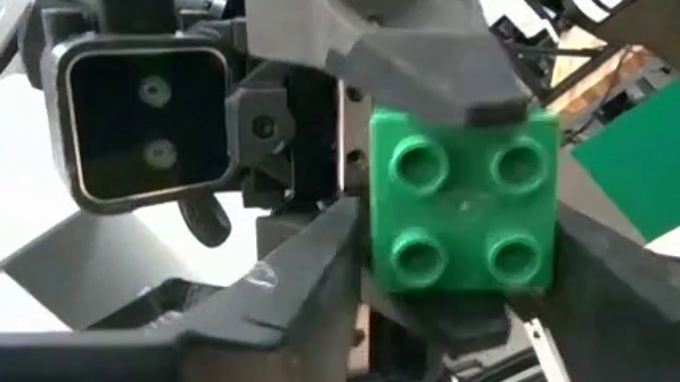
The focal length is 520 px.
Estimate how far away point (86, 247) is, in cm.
326.3
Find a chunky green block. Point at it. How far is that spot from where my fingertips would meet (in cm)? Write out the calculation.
Where the fingertips would meet: pixel (459, 225), depth ≈ 10.9 cm
Chunky green block: pixel (464, 182), depth ≈ 8.7 cm
Forward = object depth - fingertip depth = 8.7 - 10.9 = -2.2 cm
Right of the fingertips ≈ -0.1 cm
Down from the fingertips ≈ -1.1 cm
Straight-line distance = √(forward² + right² + down²) = √((-2.2)² + (-0.1)² + (-1.1)²) = 2.5 cm
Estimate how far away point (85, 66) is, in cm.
13.6
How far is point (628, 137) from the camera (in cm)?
154.6
